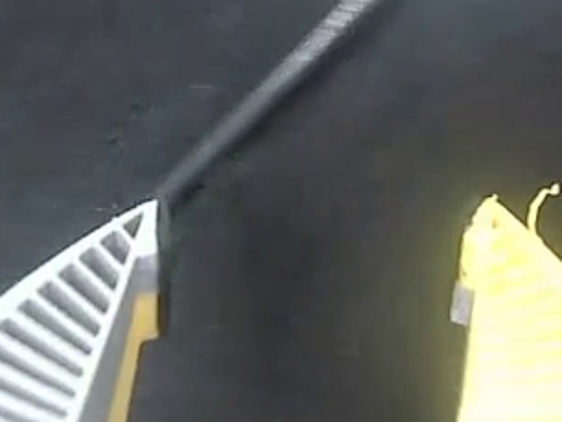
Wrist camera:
Point (555, 174) is how far from the camera, in cm? Number only.
=> 17.2
Point (365, 391) is how far from the camera, in cm? Number only.
=> 16.1
Point (129, 58) is how far from the camera, in cm? Number only.
=> 16.3
